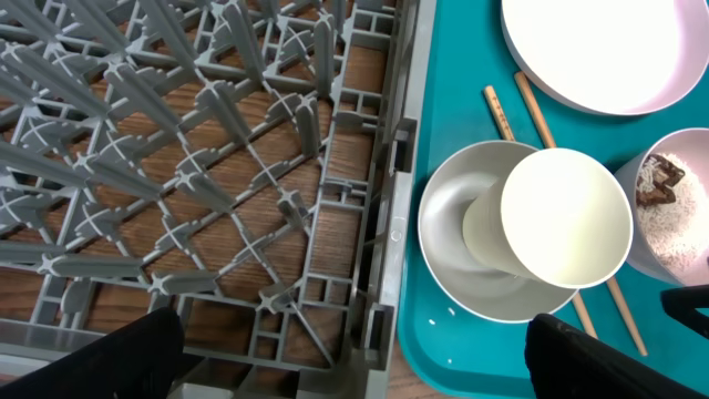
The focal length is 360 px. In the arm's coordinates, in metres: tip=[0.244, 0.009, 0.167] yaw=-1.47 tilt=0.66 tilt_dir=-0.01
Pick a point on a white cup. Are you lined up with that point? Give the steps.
White cup: pixel (565, 216)
Going straight down, the gripper lands at: (335, 294)
Offset right in the image ≈ 0.126 m
Offset up in the image ≈ 0.046 m
Image right, in the arm's axes = (cos(yaw), sin(yaw)) = (cos(-1.47), sin(-1.47)) = (0.101, -0.995)
Image up, in the arm's axes = (-sin(yaw), cos(yaw)) = (0.995, 0.101)
Move = offset right × image right + offset up × image up = 0.126 × (0.101, -0.995) + 0.046 × (0.995, 0.101) = (0.058, -0.121) m
Goal = tip + move = (0.244, 0.009) + (0.058, -0.121) = (0.302, -0.112) m
Distance to move = √(0.058² + (-0.121)²) = 0.134 m
Lined up (within 0.02 m)? 0.134 ≥ 0.02, so no
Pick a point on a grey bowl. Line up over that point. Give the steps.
Grey bowl: pixel (443, 216)
Going straight down, the gripper lands at: (335, 294)
Offset right in the image ≈ 0.082 m
Offset up in the image ≈ 0.058 m
Image right, in the arm's axes = (cos(yaw), sin(yaw)) = (cos(-1.47), sin(-1.47)) = (0.101, -0.995)
Image up, in the arm's axes = (-sin(yaw), cos(yaw)) = (0.995, 0.101)
Move = offset right × image right + offset up × image up = 0.082 × (0.101, -0.995) + 0.058 × (0.995, 0.101) = (0.066, -0.076) m
Goal = tip + move = (0.244, 0.009) + (0.066, -0.076) = (0.310, -0.067) m
Distance to move = √(0.066² + (-0.076)²) = 0.101 m
Lined up already (within 0.02 m)? 0.101 ≥ 0.02, so no
